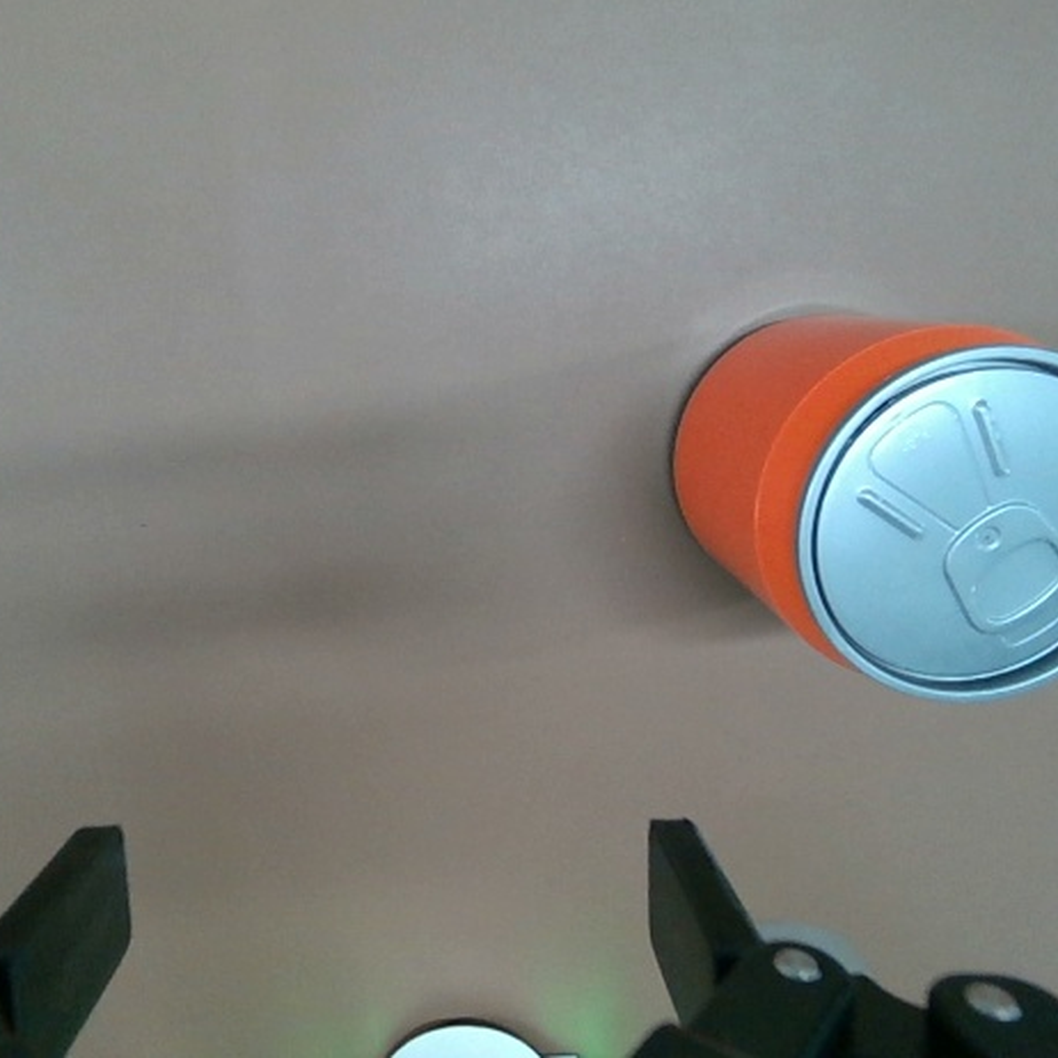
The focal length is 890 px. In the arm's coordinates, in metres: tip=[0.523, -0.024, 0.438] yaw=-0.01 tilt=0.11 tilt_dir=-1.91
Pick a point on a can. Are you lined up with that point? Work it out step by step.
Can: pixel (937, 495)
Going straight down, the gripper lands at: (448, 454)
Offset right in the picture: about 0.222 m
Offset up in the picture: about 0.012 m (as if seen from straight overhead; perspective puts the point's pixel below the landing spot)
Picture right, in the arm's axes = (cos(yaw), sin(yaw)) = (cos(-0.01), sin(-0.01)) = (1.000, -0.010)
Picture up, in the arm's axes = (-sin(yaw), cos(yaw)) = (0.010, 1.000)
Move = offset right * picture right + offset up * picture up = 0.222 * (1.000, -0.010) + 0.012 * (0.010, 1.000) = (0.222, 0.010) m
Goal = tip + move = (0.523, -0.024) + (0.222, 0.010) = (0.745, -0.014) m
Distance to move = sqrt(0.222^2 + 0.010^2) = 0.222 m
Lined up (within 0.02 m)? 0.222 >= 0.02, so no
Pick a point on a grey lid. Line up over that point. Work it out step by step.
Grey lid: pixel (983, 530)
Going straight down, the gripper lands at: (448, 454)
Offset right in the picture: about 0.244 m
Offset up in the picture: about -0.004 m
Picture right, in the arm's axes = (cos(yaw), sin(yaw)) = (cos(-0.01), sin(-0.01)) = (1.000, -0.010)
Picture up, in the arm's axes = (-sin(yaw), cos(yaw)) = (0.010, 1.000)
Move = offset right * picture right + offset up * picture up = 0.244 * (1.000, -0.010) + (-0.004) * (0.010, 1.000) = (0.244, -0.006) m
Goal = tip + move = (0.523, -0.024) + (0.244, -0.006) = (0.767, -0.030) m
Distance to move = sqrt(0.244^2 + (-0.006)^2) = 0.244 m
Lined up before the move (within 0.02 m)? 0.244 >= 0.02, so no
